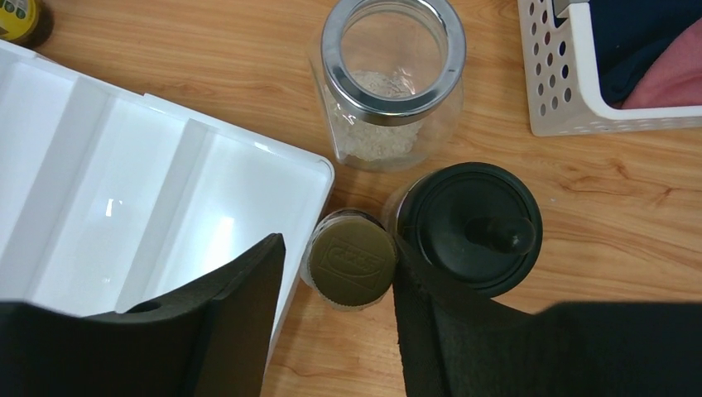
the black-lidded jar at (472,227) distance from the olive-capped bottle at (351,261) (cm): 6.3
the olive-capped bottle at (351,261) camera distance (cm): 11.6
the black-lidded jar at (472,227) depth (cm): 15.1
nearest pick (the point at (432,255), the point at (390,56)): point at (432,255)
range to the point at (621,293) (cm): 26.5
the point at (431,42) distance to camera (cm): 17.1
